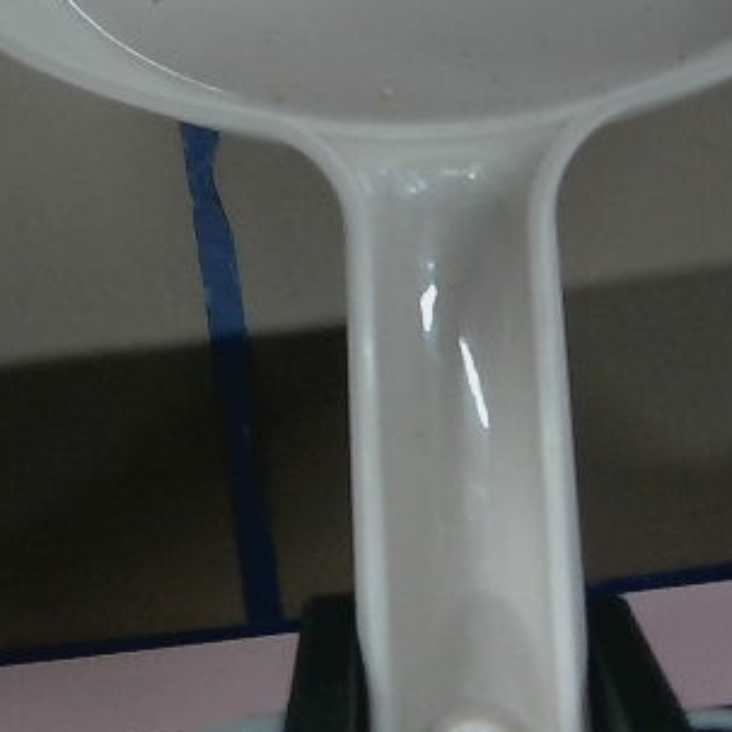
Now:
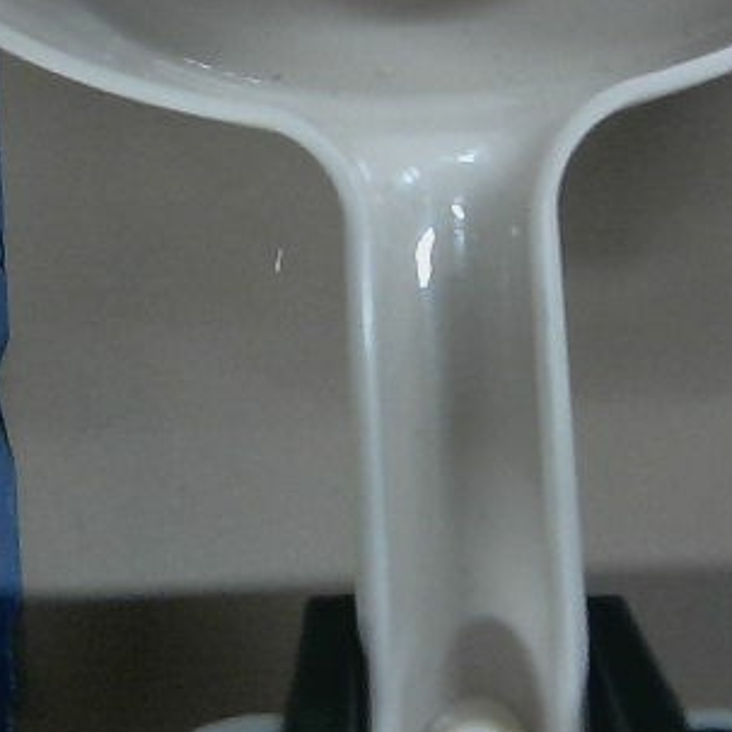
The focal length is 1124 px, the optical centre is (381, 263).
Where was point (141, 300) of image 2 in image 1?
hidden
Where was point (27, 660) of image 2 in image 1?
[253, 387]
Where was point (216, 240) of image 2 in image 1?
hidden
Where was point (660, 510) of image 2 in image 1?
out of view
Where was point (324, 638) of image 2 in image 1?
on the gripper
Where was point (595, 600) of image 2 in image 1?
on the gripper
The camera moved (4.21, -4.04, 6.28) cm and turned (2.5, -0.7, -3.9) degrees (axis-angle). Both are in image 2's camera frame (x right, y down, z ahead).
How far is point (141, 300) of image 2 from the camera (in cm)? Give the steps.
In image 1: hidden, so can't triangulate
Depth ≈ 23.6 cm
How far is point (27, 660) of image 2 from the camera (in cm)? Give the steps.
In image 1: (253, 387)
Lens distortion: small
With the camera's turn undone = (253, 387) rotated by (-2.5, 0.7, 3.9) degrees = (256, 428)
Disparity in y = 428 − 660 = -232 px
Pixels from centre = 428 − 263 = 165 px
Depth = (focal length × move down − pixels from centre × move ahead) / disparity = (1124 × (-4.04) − 165 × 6.28) / (-232) = (-4540.96 − 1036.2) / (-232) = -5577.16 / (-232) = 24.0 cm
